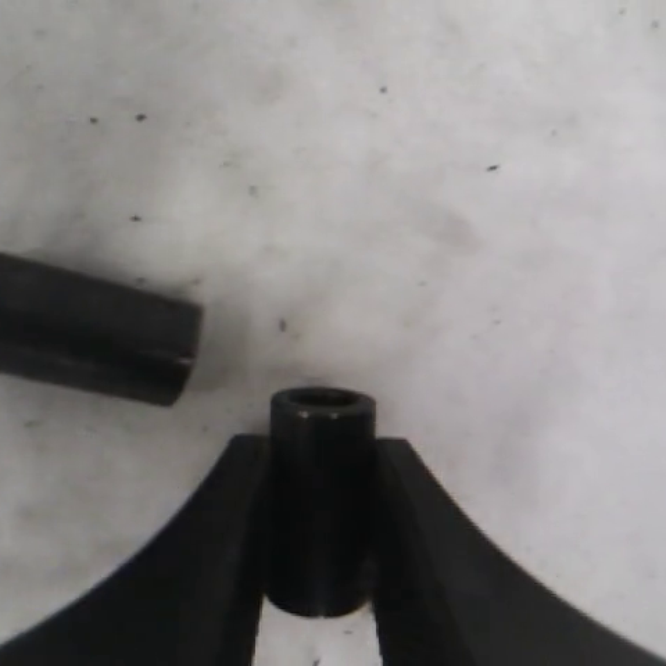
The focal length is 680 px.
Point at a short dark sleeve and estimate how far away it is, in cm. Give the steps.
Position in the image: (321, 529)
Opposite edges: (318, 616), (324, 388)
Apparent size = sqrt((324 - 318)**2 + (616 - 388)**2) = 228 px
Physical size ~ 3.7 cm
Depth = focal length * physical size / apparent size = 680 * 3.7 / 228 = 11.0 cm
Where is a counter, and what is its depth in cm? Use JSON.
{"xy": [534, 207], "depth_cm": 14.8}
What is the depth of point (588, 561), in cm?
16.0
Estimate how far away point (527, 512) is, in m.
0.15
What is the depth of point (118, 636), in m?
0.06
